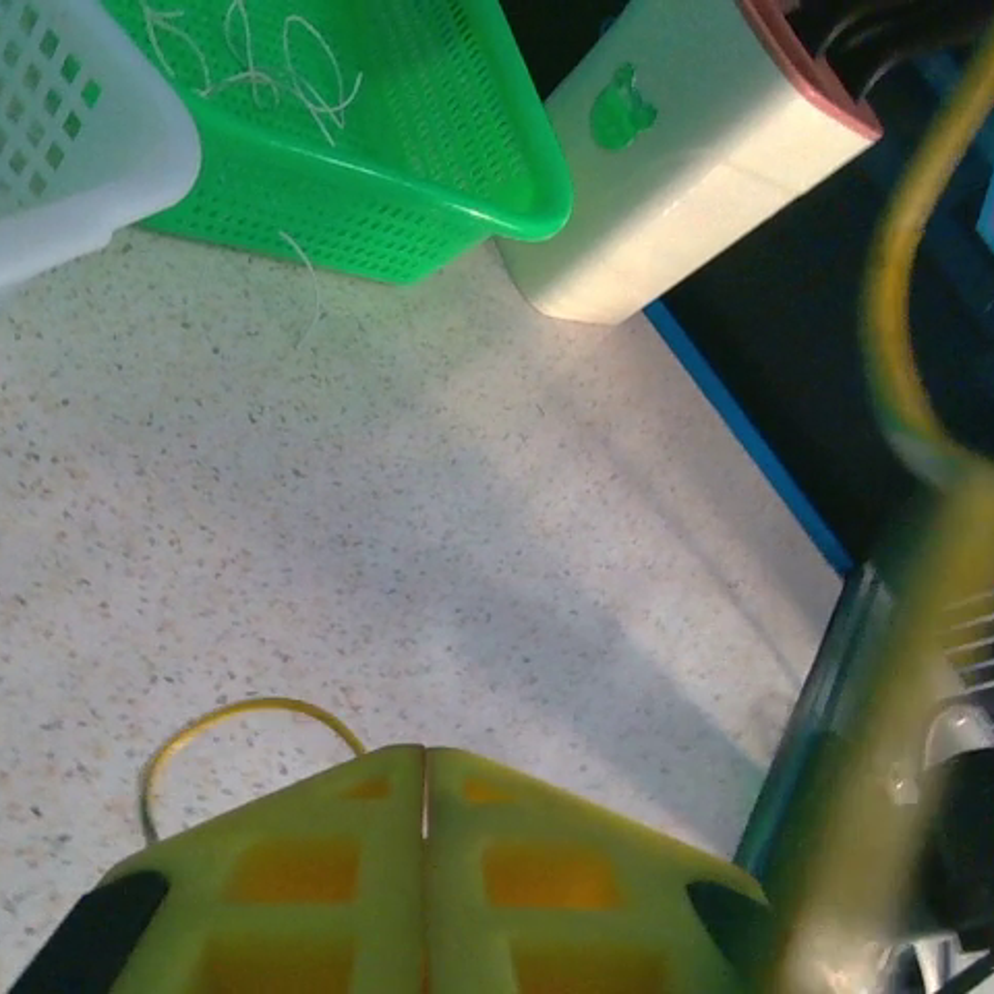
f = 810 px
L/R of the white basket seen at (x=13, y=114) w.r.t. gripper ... Left
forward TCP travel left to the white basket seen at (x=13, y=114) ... 240 mm
